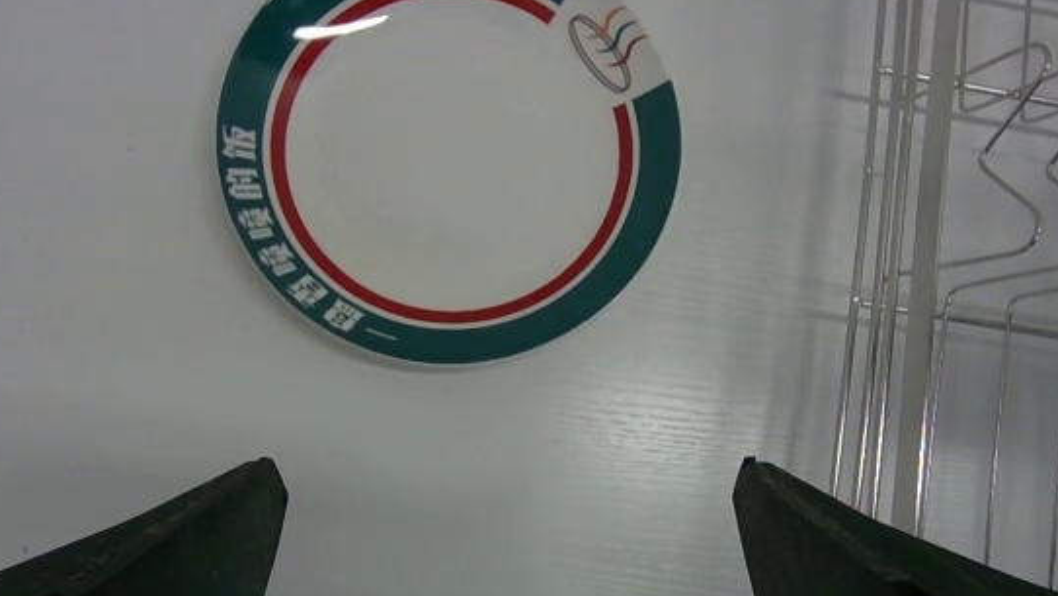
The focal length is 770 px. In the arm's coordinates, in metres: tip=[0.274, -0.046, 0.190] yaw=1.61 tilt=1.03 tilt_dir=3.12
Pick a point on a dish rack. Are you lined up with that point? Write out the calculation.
Dish rack: pixel (998, 403)
Spot straight below the gripper: (485, 492)
Error right in the image ≈ 0.239 m
Error up in the image ≈ 0.038 m
Image right, in the arm's axes = (cos(yaw), sin(yaw)) = (cos(1.61), sin(1.61)) = (-0.039, 0.999)
Image up, in the arm's axes = (-sin(yaw), cos(yaw)) = (-0.999, -0.039)
Move = error right × image right + error up × image up = 0.239 × (-0.039, 0.999) + 0.038 × (-0.999, -0.039) = (-0.047, 0.237) m
Goal = tip + move = (0.274, -0.046) + (-0.047, 0.237) = (0.227, 0.191) m
Length of the move = √((-0.047)² + 0.237²) = 0.242 m
Lined up (within 0.02 m)? 0.242 ≥ 0.02, so no
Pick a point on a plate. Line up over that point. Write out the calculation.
Plate: pixel (447, 120)
Spot straight below the gripper: (485, 492)
Error right in the image ≈ -0.017 m
Error up in the image ≈ 0.165 m
Image right, in the arm's axes = (cos(yaw), sin(yaw)) = (cos(1.61), sin(1.61)) = (-0.039, 0.999)
Image up, in the arm's axes = (-sin(yaw), cos(yaw)) = (-0.999, -0.039)
Move = error right × image right + error up × image up = -0.017 × (-0.039, 0.999) + 0.165 × (-0.999, -0.039) = (-0.164, -0.023) m
Goal = tip + move = (0.274, -0.046) + (-0.164, -0.023) = (0.110, -0.069) m
Length of the move = √((-0.164)² + (-0.023)²) = 0.166 m
Lined up already (within 0.02 m)? 0.166 ≥ 0.02, so no
